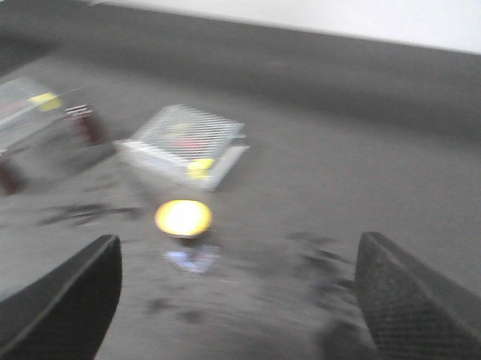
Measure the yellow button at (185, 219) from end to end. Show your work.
Real size ≈ 6.6 cm
Opposite edges: (155, 219), (211, 219)
Size in the image = 211 - 155 = 56 px
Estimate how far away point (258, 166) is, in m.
0.50
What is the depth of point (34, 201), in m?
0.46
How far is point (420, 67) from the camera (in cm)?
67.4
